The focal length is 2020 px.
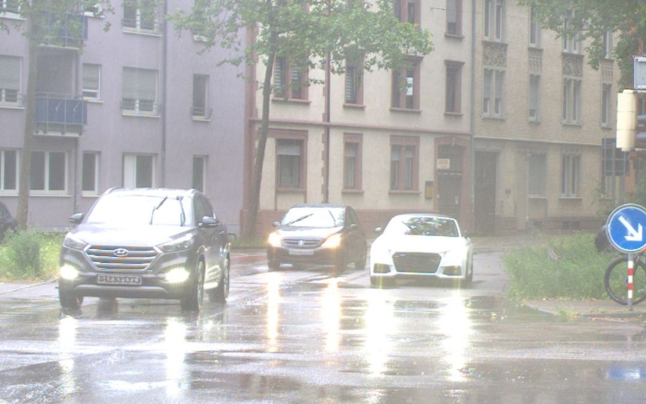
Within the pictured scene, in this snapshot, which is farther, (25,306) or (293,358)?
(25,306)

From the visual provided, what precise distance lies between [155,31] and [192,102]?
3081mm

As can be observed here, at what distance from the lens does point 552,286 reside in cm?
3259

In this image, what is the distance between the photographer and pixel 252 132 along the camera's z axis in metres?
72.5

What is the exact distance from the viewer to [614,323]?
27410mm

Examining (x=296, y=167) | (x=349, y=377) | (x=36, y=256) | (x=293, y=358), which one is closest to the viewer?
(x=349, y=377)

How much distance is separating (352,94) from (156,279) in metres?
51.8

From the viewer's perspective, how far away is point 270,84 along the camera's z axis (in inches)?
2886

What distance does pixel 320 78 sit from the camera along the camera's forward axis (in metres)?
76.2

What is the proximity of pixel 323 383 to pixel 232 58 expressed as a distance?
5696 cm

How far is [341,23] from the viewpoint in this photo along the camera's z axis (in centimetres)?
6198

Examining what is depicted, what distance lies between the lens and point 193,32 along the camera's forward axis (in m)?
69.7

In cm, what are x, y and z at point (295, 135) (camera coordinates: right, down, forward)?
(-101, -243, 7469)

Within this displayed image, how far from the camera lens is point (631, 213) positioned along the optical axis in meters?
27.6

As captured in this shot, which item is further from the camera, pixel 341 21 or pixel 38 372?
pixel 341 21

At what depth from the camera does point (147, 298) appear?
26.4 m

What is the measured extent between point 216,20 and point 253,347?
4717 cm

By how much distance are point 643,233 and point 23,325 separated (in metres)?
9.39

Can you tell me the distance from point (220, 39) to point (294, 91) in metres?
4.37

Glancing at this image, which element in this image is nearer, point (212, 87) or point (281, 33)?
point (281, 33)

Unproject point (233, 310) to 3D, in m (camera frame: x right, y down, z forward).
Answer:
(-1.19, 1.45, 27.08)

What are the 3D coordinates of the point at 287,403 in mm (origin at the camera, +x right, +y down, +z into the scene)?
(-242, 1360, 13781)

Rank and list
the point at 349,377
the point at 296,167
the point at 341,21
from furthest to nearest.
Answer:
the point at 296,167, the point at 341,21, the point at 349,377
